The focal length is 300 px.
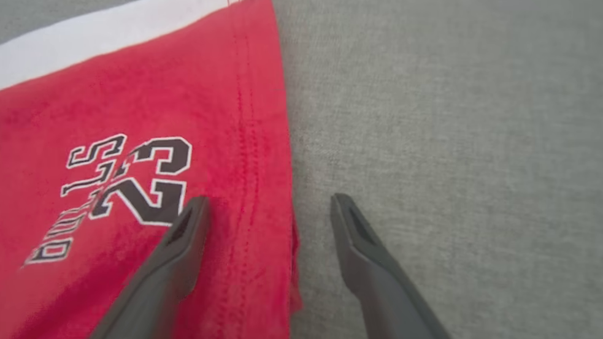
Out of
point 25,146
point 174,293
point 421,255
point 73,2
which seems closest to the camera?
point 174,293

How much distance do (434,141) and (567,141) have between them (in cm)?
4.0

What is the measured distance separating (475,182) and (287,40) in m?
0.095

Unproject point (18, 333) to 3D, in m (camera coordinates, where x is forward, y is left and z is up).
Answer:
(0.081, 0.088, -0.051)

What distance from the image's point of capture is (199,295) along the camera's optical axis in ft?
0.303

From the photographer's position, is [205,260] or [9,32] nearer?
[205,260]

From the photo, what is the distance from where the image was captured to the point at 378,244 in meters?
0.084

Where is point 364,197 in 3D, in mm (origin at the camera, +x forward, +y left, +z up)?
(105, -21, -9)

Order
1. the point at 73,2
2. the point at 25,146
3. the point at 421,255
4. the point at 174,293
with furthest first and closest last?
1. the point at 73,2
2. the point at 25,146
3. the point at 421,255
4. the point at 174,293

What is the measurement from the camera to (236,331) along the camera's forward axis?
8.8 cm

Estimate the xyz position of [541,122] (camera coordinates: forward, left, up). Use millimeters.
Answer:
(108, -80, 16)

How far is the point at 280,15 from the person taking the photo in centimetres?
14.5

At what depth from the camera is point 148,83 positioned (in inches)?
5.06

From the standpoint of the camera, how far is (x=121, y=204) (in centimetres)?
9.7

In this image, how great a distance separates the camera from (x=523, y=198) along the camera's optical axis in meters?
0.099

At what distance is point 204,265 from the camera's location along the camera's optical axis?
96 mm

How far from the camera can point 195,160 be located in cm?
11.1

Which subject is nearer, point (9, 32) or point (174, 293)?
point (174, 293)

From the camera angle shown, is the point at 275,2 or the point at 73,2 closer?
the point at 275,2

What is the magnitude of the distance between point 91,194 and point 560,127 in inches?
6.67

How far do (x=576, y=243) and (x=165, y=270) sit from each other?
0.115m

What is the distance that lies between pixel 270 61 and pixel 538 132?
0.320 feet

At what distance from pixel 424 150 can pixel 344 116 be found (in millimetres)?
31
